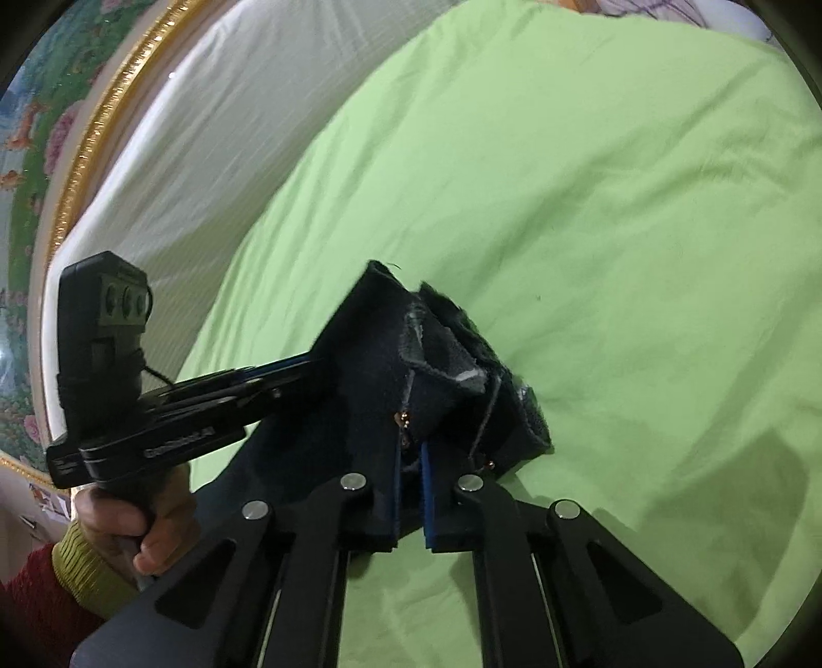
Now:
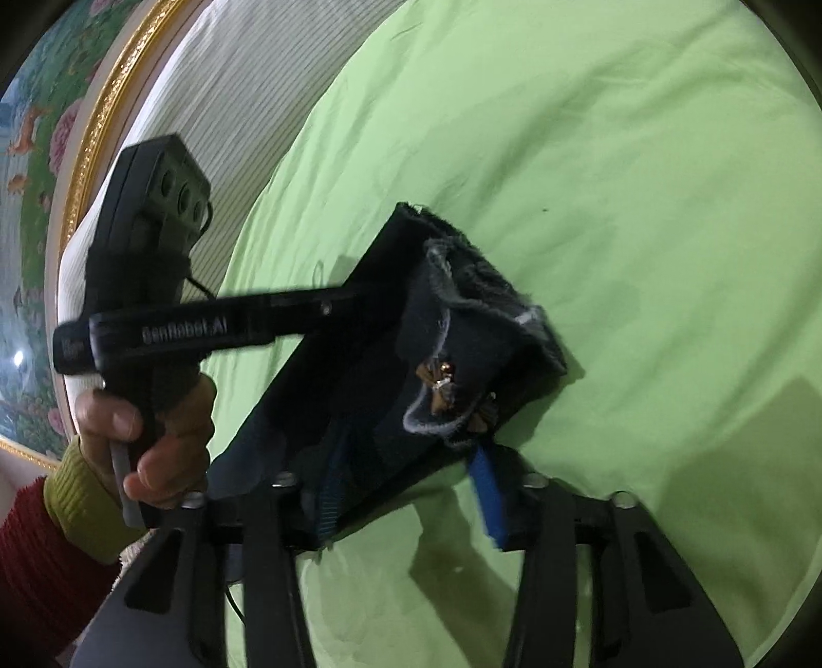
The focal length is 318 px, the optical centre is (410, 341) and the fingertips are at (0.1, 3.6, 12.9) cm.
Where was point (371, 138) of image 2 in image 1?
[370, 190]
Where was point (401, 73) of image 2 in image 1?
[403, 121]
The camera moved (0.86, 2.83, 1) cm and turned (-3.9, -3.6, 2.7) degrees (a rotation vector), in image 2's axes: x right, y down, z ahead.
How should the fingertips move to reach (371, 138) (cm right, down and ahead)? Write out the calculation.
Match in image 1: (370, 190)
Lens distortion: too large to triangulate
Depth by eye ≈ 19.6 cm
Right of the camera ≈ -2.9 cm
Down from the camera ≈ -14.7 cm
Offset = (right, down, depth) - fingertips = (-2.9, -14.7, 19.6) - (0.1, 3.6, 12.9) = (-3.0, -18.3, 6.7) cm
Between the fingers? no
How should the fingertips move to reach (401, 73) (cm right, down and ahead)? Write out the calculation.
Match in image 1: (403, 121)
Lens distortion: too large to triangulate
Depth by eye ≈ 19.3 cm
Right of the camera ≈ -0.8 cm
Down from the camera ≈ -22.2 cm
Offset = (right, down, depth) - fingertips = (-0.8, -22.2, 19.3) - (0.1, 3.6, 12.9) = (-0.9, -25.8, 6.4) cm
Between the fingers? no
